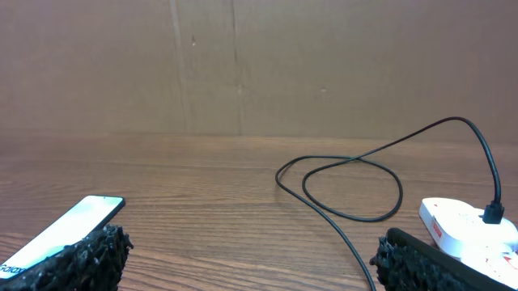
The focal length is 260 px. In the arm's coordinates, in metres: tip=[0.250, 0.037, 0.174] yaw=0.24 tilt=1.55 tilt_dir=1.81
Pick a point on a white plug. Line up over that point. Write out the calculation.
White plug: pixel (479, 242)
Where the gripper would land: below the image
Error right in the image ≈ 0.213 m
Error up in the image ≈ 0.122 m
Image right, in the arm's axes = (cos(yaw), sin(yaw)) = (cos(0.24), sin(0.24)) = (0.971, 0.238)
Image up, in the arm's axes = (-sin(yaw), cos(yaw)) = (-0.238, 0.971)
Move = error right · image right + error up · image up = 0.213 · (0.971, 0.238) + 0.122 · (-0.238, 0.971) = (0.178, 0.169) m
Target = tip + move = (0.250, 0.037) + (0.178, 0.169) = (0.428, 0.206) m
Distance to move = √(0.178² + 0.169²) = 0.245 m
Lined up before moving (within 0.02 m)? 0.245 ≥ 0.02, so no
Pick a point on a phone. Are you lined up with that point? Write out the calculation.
Phone: pixel (87, 217)
Where the gripper would land: below the image
Error right in the image ≈ -0.263 m
Error up in the image ≈ 0.227 m
Image right, in the arm's axes = (cos(yaw), sin(yaw)) = (cos(0.24), sin(0.24)) = (0.971, 0.238)
Image up, in the arm's axes = (-sin(yaw), cos(yaw)) = (-0.238, 0.971)
Move = error right · image right + error up · image up = -0.263 · (0.971, 0.238) + 0.227 · (-0.238, 0.971) = (-0.309, 0.158) m
Target = tip + move = (0.250, 0.037) + (-0.309, 0.158) = (-0.059, 0.195) m
Distance to move = √((-0.309)² + 0.158²) = 0.347 m
Lined up (within 0.02 m)? 0.347 ≥ 0.02, so no
